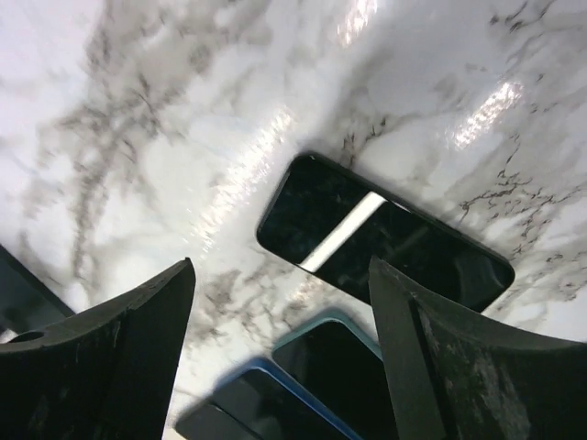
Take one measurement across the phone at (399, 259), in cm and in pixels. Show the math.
Physical size: about 14.5 cm
Opposite edges: (276, 192), (484, 306)
Apparent size = sqrt((484 - 276)^2 + (306 - 192)^2) = 237 px
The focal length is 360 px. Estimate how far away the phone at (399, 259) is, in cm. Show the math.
Distance from the camera = focal length * physical size / apparent size = 360 * 14.5 / 237 = 22.0 cm
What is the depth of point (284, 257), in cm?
23.5
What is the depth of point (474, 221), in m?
0.205
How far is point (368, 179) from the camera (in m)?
0.208
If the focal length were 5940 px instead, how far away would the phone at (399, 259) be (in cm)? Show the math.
Distance from the camera = focal length * physical size / apparent size = 5940 * 14.5 / 237 = 363.4 cm
